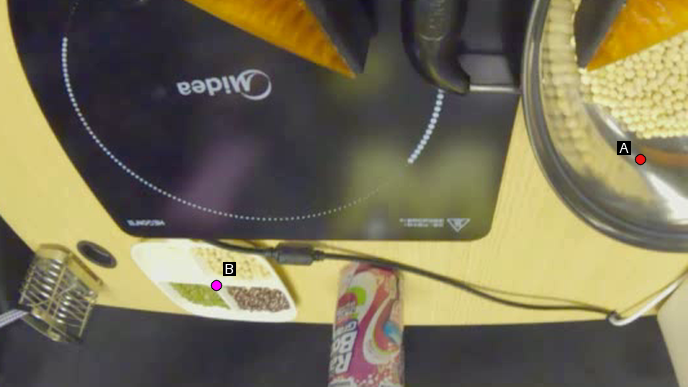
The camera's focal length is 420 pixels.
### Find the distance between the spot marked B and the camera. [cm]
About 41.9 cm

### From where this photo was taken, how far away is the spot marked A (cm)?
About 19.3 cm

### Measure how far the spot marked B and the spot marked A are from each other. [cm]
About 40.4 cm

